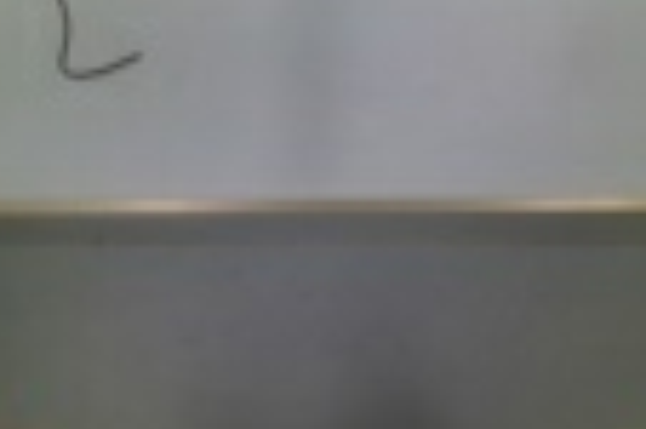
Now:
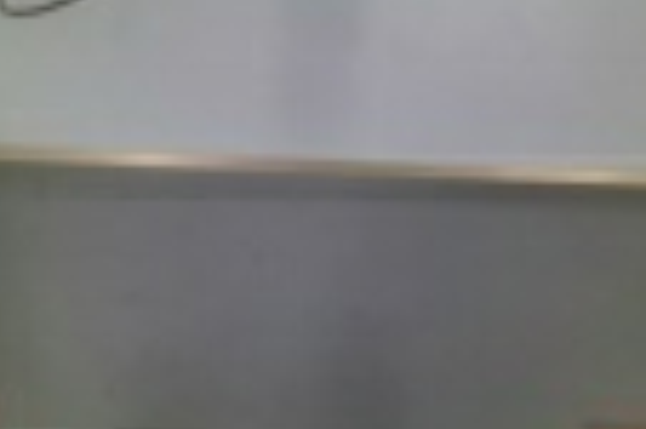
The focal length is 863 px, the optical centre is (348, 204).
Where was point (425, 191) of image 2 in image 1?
[464, 226]
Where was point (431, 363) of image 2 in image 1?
[474, 393]
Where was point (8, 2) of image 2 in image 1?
[70, 66]
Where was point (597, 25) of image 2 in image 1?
[623, 63]
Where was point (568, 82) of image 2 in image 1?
[598, 117]
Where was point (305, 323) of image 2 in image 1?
[351, 359]
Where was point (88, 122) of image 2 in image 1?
[144, 175]
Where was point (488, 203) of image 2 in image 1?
[525, 234]
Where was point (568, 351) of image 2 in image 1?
[607, 376]
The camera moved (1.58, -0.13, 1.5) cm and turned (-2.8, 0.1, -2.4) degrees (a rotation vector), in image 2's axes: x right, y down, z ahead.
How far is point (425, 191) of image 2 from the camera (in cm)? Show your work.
Match in image 1: (464, 226)
Lens distortion: small
Without the rotation = (464, 226) rotated by (2.8, -0.1, 2.4) degrees = (462, 189)
Shift in x = 462 - 425 = 37 px
Pixels from centre = 462 - 348 = 114 px
Depth = (focal length · move right - pixels from centre · move ahead) / shift = (863 · 1.58 - 114 · 1.5) / 37 = (1363.54 - 171) / 37 = 1192.54 / 37 = 32.2 cm
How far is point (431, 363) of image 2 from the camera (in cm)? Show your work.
Match in image 1: (474, 393)
Lens distortion: small
Without the rotation = (474, 393) rotated by (2.8, -0.1, 2.4) degrees = (464, 354)
Shift in x = 464 - 431 = 33 px
Pixels from centre = 464 - 348 = 116 px
Depth = (focal length · move right - pixels from centre · move ahead) / shift = (863 · 1.58 - 116 · 1.5) / 33 = (1363.54 - 174) / 33 = 1189.54 / 33 = 36.0 cm
